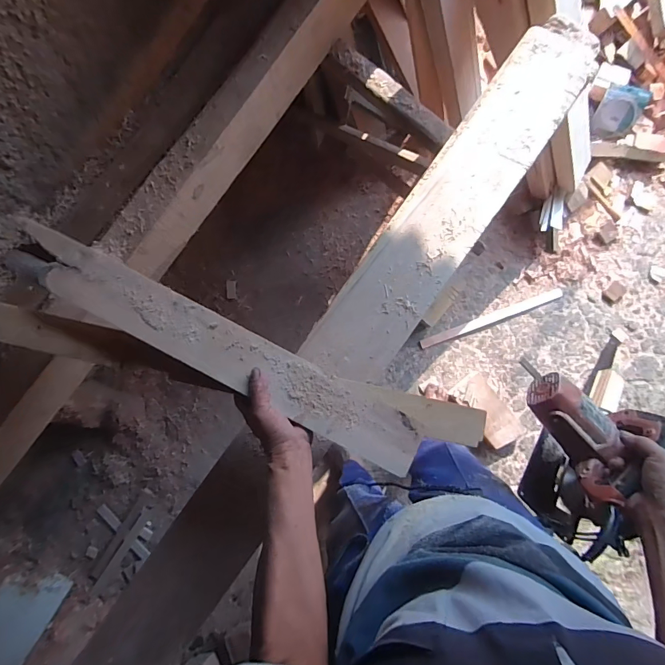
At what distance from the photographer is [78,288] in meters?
0.556

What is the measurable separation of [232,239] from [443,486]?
1.044 metres

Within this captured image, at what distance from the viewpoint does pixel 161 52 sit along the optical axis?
81.6 cm

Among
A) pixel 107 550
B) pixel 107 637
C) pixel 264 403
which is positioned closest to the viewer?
pixel 264 403

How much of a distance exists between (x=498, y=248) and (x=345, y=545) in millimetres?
1128

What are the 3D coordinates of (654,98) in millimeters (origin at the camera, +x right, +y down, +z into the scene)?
(1051, -763, 1301)

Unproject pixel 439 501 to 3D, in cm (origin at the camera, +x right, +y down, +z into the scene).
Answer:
(13.8, 21.8, 51.6)

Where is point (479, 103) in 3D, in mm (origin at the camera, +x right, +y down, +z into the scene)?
(255, -397, 690)

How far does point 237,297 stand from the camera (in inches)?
52.75

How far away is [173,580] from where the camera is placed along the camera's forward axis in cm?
65.9

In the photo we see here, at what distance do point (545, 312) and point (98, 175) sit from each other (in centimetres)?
132.4

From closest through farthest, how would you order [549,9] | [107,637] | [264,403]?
1. [264,403]
2. [107,637]
3. [549,9]

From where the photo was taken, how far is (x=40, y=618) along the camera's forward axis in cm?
120.8

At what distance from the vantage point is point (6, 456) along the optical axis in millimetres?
706

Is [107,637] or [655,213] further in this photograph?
[655,213]

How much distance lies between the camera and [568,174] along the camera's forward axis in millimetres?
1199

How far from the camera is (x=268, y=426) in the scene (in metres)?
0.520

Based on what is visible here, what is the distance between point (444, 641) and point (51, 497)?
4.844 feet

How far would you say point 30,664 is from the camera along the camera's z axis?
1.157 m

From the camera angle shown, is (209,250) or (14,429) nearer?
(14,429)

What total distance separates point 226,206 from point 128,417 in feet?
2.500

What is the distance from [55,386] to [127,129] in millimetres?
492

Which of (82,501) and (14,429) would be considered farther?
(82,501)
